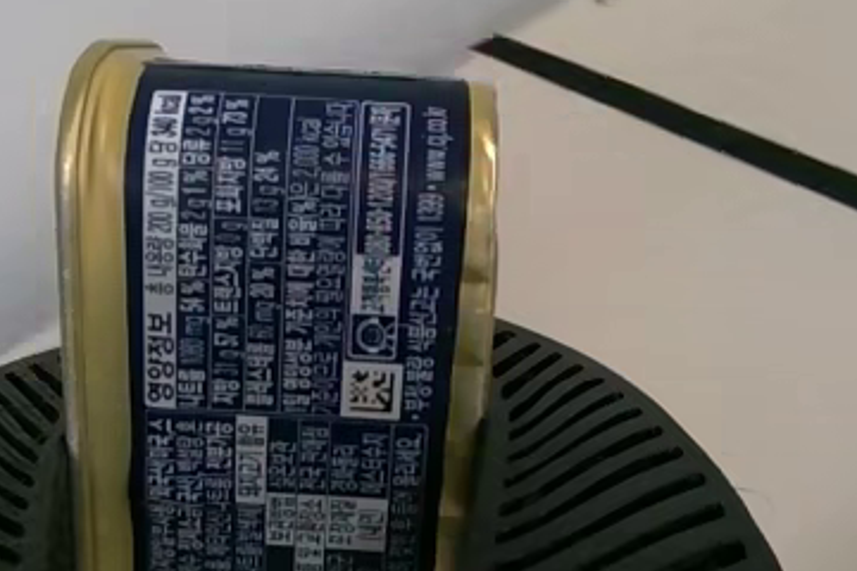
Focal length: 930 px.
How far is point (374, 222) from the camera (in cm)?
9.9
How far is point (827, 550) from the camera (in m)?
0.335
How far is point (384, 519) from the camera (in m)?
0.107
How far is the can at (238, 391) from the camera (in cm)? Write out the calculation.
Real span ≈ 4.8 cm
Opposite edges: (65, 391), (486, 391)
Span in pixels = 486 - 65 = 421 px
Distance = focal length * real span / span in pixels = 930 * 4.8 / 421 = 10.6 cm
